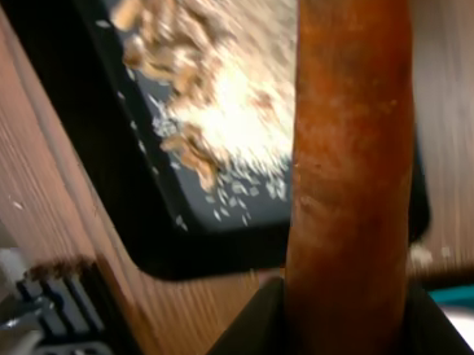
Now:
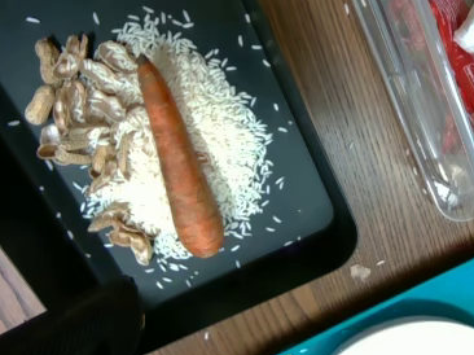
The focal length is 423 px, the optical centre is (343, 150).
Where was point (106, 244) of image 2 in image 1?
[173, 163]
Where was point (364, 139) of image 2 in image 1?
[464, 117]
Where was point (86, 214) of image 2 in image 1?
[159, 130]
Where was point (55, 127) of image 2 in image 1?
[140, 37]
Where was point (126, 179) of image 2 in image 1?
[206, 104]
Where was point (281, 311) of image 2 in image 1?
hidden
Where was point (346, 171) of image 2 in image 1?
[433, 148]
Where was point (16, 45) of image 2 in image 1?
out of view
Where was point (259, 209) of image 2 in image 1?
hidden
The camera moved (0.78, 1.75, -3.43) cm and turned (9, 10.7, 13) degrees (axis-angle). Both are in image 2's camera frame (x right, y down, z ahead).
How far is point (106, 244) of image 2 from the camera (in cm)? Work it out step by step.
In image 1: (173, 163)
Lens distortion: small
With the camera's turn undone = (173, 163) rotated by (-9, -10.7, -13) degrees = (84, 288)
Shift in y = 288 - 244 = 44 px
Pixels from centre = 288 - 150 = 138 px
Depth = (focal length * move down - pixels from centre * move ahead) / shift = (423 * 1.75 - 138 * (-3.43)) / 44 = (740.25 - (-473.34)) / 44 = 1213.59 / 44 = 27.6 cm
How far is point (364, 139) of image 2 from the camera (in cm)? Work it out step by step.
In image 1: (464, 117)
Lens distortion: small
With the camera's turn undone = (464, 117) rotated by (-9, -10.7, -13) degrees = (380, 167)
Shift in y = 167 - 139 = 28 px
Pixels from centre = 167 - 150 = 17 px
Depth = (focal length * move down - pixels from centre * move ahead) / shift = (423 * 1.75 - 17 * (-3.43)) / 28 = (740.25 - (-58.31)) / 28 = 798.56 / 28 = 28.5 cm
